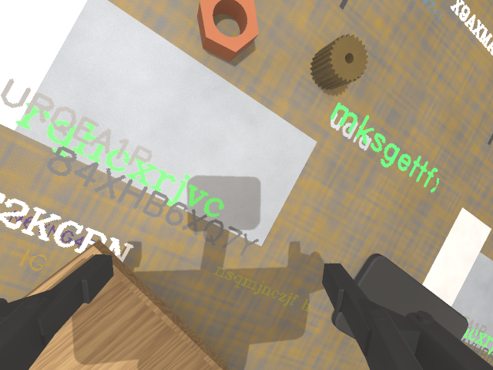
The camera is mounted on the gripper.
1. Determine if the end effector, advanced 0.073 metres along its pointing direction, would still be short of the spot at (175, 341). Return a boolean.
false
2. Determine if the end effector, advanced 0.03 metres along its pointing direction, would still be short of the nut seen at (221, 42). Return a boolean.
true
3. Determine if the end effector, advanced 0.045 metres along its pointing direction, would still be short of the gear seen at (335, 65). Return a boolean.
true
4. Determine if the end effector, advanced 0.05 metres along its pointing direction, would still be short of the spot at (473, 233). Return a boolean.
true
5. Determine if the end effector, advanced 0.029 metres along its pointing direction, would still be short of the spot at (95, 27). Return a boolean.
true
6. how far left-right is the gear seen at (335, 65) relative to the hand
right by 70 millimetres
